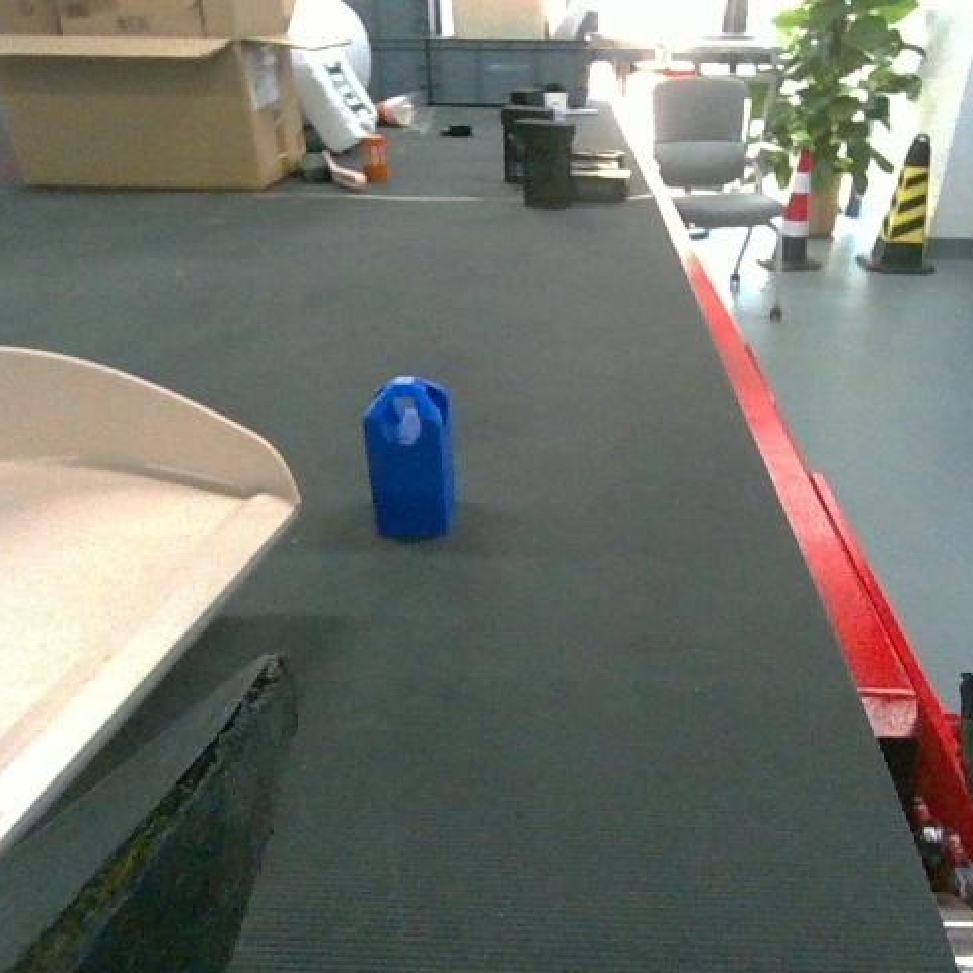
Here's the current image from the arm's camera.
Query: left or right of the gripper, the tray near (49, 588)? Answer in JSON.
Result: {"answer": "left"}
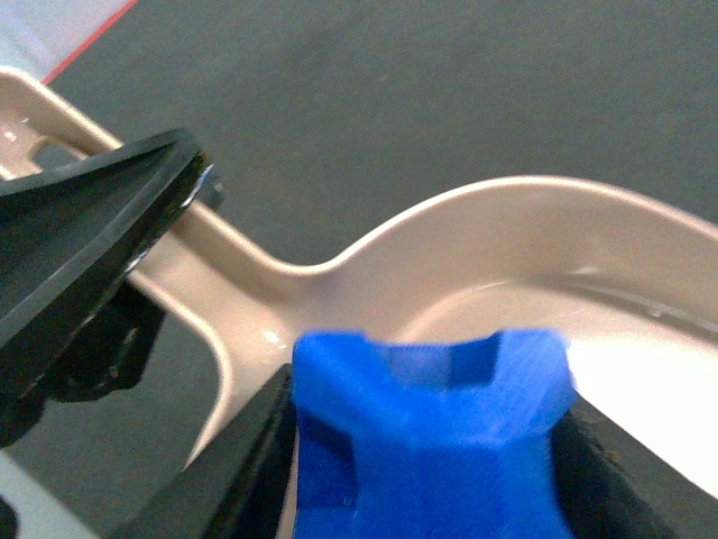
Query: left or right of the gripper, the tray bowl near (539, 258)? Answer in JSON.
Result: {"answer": "right"}
